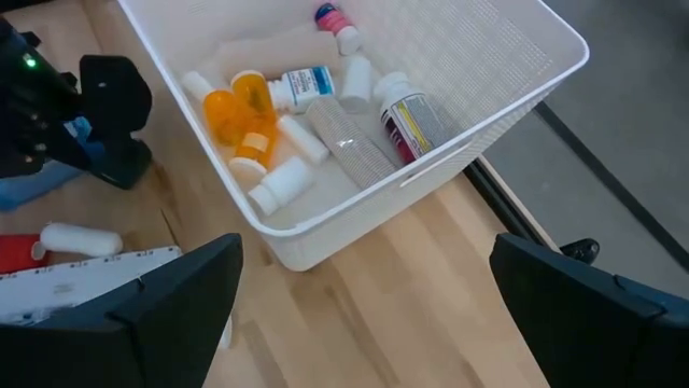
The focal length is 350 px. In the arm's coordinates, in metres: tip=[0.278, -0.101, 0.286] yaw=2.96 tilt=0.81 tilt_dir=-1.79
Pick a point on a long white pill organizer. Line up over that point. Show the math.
Long white pill organizer: pixel (51, 289)
Spot straight below the gripper: (340, 331)
Error right in the picture ≈ -0.287 m
Error up in the picture ≈ 0.032 m
Picture right, in the arm's axes = (cos(yaw), sin(yaw)) = (cos(2.96), sin(2.96)) = (-0.984, 0.181)
Picture up, in the arm's axes = (-sin(yaw), cos(yaw)) = (-0.181, -0.984)
Move = error right × picture right + error up × picture up = -0.287 × (-0.984, 0.181) + 0.032 × (-0.181, -0.984) = (0.277, -0.083) m
Target = tip + move = (0.278, -0.101) + (0.277, -0.083) = (0.555, -0.184) m
Length of the move = √(0.277² + (-0.083)²) = 0.289 m
Lined up before moving (within 0.02 m)? 0.289 ≥ 0.02, so no
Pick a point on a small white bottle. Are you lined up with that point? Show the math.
Small white bottle: pixel (307, 84)
Spot straight below the gripper: (340, 331)
Error right in the picture ≈ -0.047 m
Error up in the picture ≈ 0.294 m
Picture right, in the arm's axes = (cos(yaw), sin(yaw)) = (cos(2.96), sin(2.96)) = (-0.984, 0.181)
Picture up, in the arm's axes = (-sin(yaw), cos(yaw)) = (-0.181, -0.984)
Move = error right × picture right + error up × picture up = -0.047 × (-0.984, 0.181) + 0.294 × (-0.181, -0.984) = (-0.007, -0.298) m
Target = tip + move = (0.278, -0.101) + (-0.007, -0.298) = (0.271, -0.399) m
Length of the move = √((-0.007)² + (-0.298)²) = 0.298 m
Lined up (within 0.02 m)? 0.298 ≥ 0.02, so no
